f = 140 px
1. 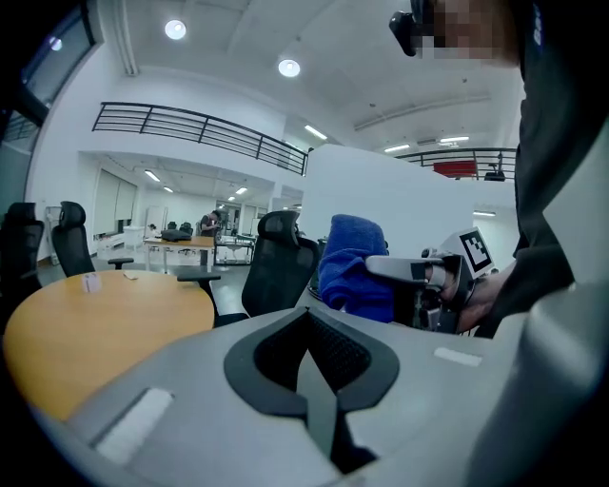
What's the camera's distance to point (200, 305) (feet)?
Around 1.8 feet
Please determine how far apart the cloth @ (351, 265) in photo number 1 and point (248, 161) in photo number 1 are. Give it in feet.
Around 13.3 feet
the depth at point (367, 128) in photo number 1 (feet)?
Around 16.7 feet
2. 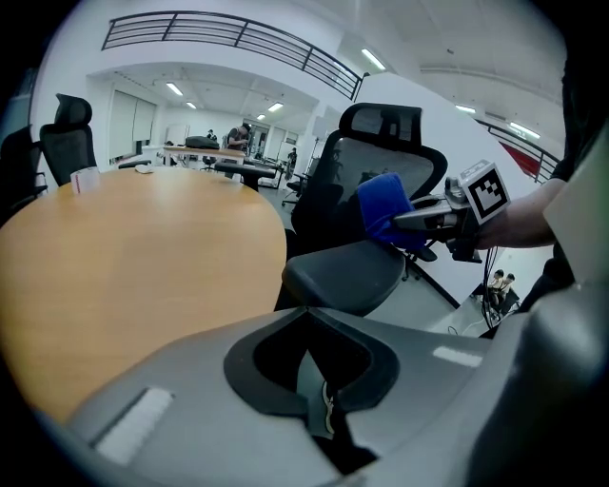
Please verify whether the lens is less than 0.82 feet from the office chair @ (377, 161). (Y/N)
N
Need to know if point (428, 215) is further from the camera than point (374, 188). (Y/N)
N
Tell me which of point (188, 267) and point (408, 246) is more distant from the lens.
Point (408, 246)
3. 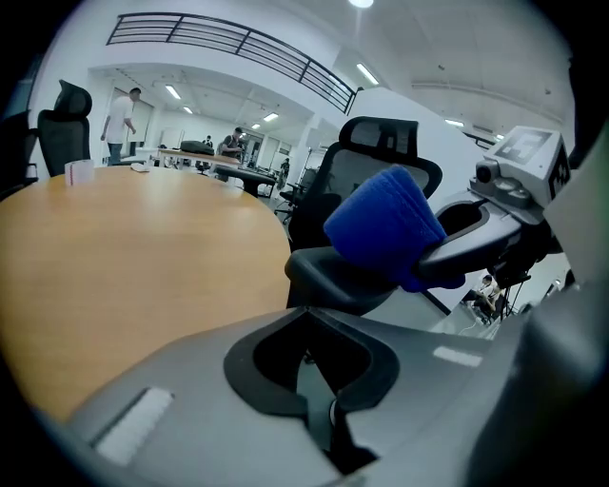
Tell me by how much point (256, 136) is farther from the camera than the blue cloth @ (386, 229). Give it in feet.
Around 15.6 feet
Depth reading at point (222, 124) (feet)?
Around 15.5 feet
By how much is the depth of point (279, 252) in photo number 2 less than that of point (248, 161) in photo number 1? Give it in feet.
10.0 feet
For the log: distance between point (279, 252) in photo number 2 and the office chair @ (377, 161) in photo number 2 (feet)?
Around 1.6 feet
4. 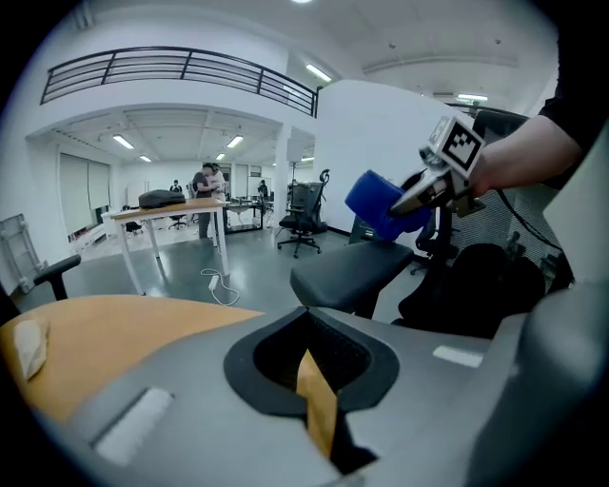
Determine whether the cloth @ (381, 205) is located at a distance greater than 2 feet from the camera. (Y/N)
N
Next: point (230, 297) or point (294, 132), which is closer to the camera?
Point (230, 297)
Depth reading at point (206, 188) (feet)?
Around 7.0 feet
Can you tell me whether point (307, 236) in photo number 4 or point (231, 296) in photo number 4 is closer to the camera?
Point (231, 296) in photo number 4
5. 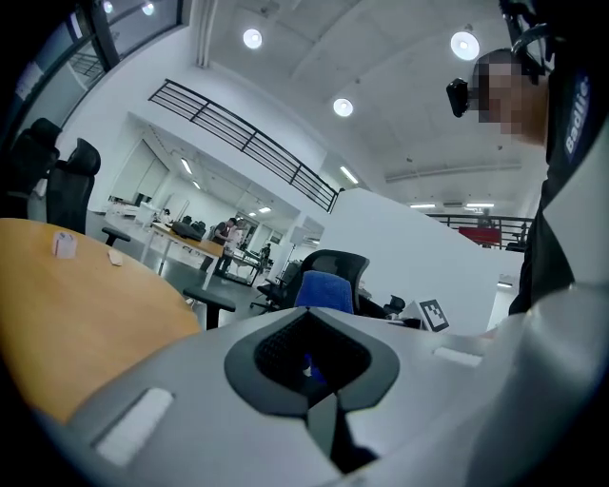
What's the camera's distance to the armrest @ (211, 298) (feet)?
Around 1.8 feet
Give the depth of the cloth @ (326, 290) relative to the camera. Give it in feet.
Around 0.7 feet
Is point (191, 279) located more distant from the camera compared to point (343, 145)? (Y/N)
N
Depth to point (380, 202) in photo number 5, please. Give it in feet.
Around 10.3 feet
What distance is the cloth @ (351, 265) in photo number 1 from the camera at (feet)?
Around 0.5 feet
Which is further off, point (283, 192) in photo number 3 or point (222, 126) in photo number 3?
Point (222, 126) in photo number 3
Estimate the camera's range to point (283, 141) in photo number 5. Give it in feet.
Around 11.9 feet
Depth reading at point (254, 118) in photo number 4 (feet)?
Around 7.6 feet
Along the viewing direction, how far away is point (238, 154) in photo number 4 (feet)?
Around 14.7 feet
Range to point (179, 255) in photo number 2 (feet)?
Around 0.6 feet
